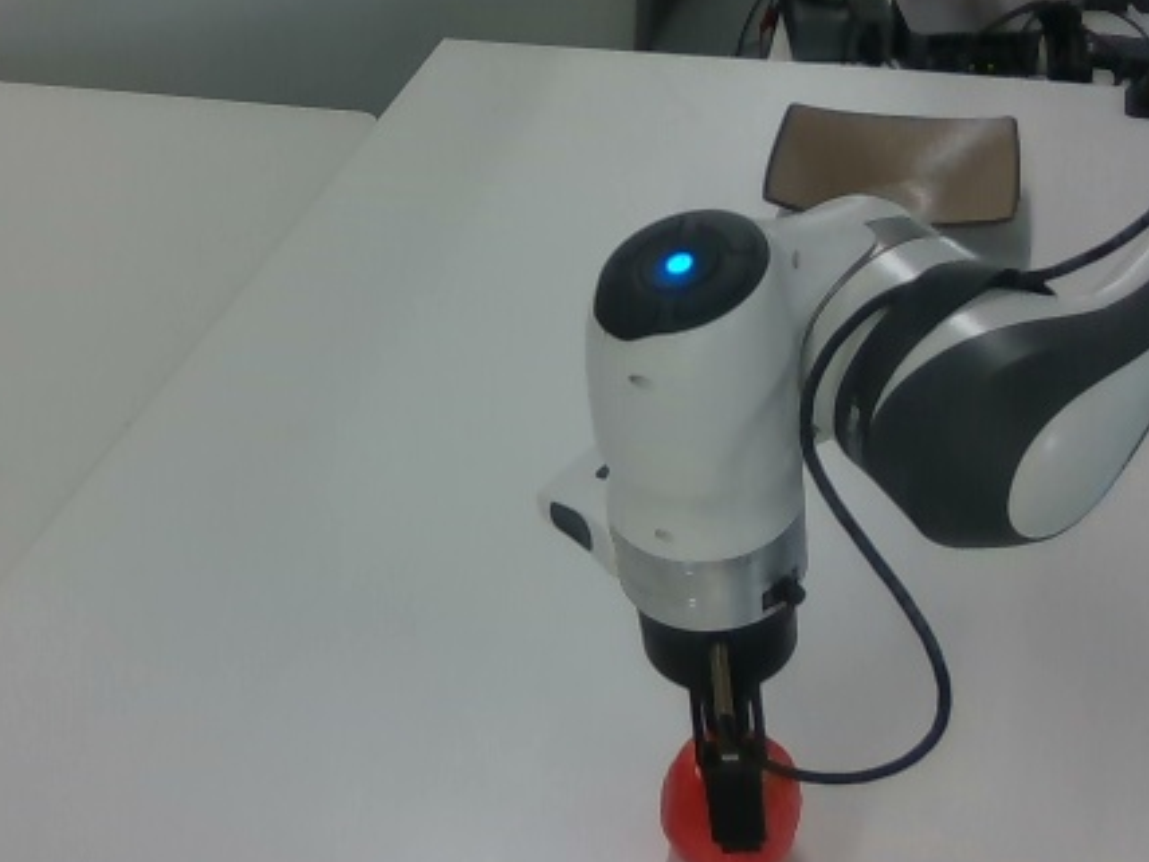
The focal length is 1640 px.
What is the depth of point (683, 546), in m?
0.70
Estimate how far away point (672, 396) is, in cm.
64.4
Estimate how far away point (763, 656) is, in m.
0.76
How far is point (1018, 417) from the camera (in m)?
0.61
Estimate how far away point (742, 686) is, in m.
0.77
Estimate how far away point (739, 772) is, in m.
0.77
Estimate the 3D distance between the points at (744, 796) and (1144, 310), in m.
0.29
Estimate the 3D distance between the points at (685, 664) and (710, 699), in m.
0.03
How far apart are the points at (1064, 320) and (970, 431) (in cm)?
5.9
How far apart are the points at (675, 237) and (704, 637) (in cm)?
19.7
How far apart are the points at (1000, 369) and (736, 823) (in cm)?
28.5
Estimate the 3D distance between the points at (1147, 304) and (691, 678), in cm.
26.4
